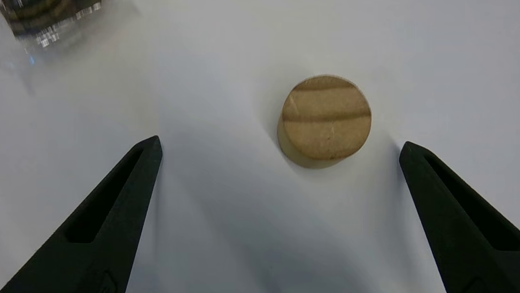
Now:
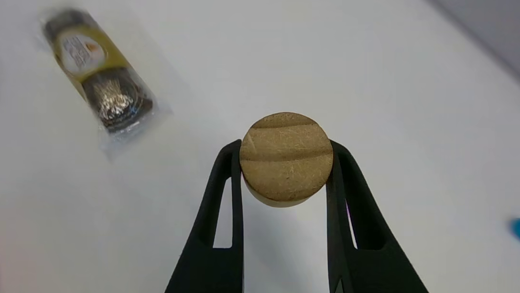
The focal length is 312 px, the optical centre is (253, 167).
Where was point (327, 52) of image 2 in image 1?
out of view
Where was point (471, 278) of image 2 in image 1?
out of view
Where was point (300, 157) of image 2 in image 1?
moved
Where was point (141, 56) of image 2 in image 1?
out of view
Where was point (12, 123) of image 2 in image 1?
out of view
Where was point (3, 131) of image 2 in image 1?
out of view
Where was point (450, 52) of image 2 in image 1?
out of view
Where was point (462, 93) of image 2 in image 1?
out of view
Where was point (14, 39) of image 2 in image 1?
out of view
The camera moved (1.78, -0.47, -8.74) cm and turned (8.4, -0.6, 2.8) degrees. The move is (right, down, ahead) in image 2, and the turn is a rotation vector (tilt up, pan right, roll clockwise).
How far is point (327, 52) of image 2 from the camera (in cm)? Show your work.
In image 1: out of view, so can't triangulate
Depth by eye ≈ 28.6 cm
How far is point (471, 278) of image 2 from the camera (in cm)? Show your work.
In image 1: out of view, so can't triangulate
Depth by eye ≈ 22.4 cm
